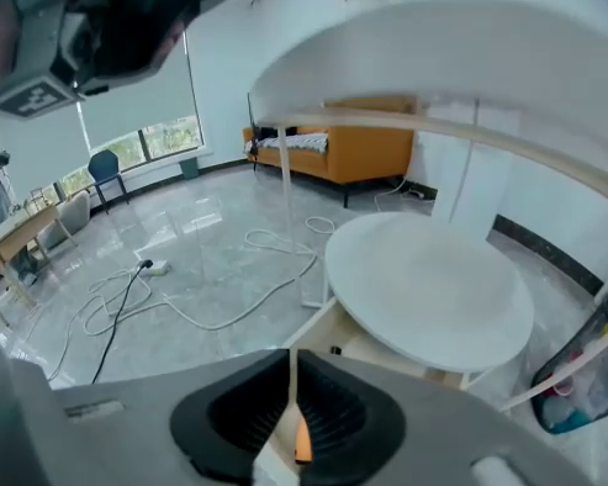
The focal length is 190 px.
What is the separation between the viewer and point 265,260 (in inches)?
26.84

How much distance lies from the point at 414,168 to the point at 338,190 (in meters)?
0.581

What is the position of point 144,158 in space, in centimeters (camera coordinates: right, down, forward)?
(-245.7, -136.6, 222.2)

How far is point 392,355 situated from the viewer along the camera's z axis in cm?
27.7

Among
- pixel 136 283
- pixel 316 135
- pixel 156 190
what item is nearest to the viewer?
pixel 136 283

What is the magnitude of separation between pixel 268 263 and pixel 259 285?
0.115m

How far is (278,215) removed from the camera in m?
1.035

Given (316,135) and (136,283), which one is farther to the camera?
(316,135)

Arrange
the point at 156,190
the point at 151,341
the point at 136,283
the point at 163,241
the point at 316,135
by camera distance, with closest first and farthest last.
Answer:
the point at 151,341, the point at 136,283, the point at 163,241, the point at 316,135, the point at 156,190

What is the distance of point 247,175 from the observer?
2.087 m

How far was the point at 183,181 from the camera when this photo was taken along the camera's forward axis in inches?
91.78

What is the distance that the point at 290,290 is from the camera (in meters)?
0.551

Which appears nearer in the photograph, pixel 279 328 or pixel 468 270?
pixel 468 270

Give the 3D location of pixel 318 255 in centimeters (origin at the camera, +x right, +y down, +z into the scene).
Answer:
(5.6, 4.8, 69.0)

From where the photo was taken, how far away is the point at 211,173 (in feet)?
8.371

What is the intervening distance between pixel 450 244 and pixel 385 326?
0.997 feet

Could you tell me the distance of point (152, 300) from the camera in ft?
1.690

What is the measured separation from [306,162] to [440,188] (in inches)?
30.37

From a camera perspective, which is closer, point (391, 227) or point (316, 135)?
point (391, 227)

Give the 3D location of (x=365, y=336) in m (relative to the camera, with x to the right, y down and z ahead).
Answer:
(0.117, 0.173, 0.314)

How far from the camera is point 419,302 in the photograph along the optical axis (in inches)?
10.02

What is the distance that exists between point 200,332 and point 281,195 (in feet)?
3.574

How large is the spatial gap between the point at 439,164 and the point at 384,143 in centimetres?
40.8
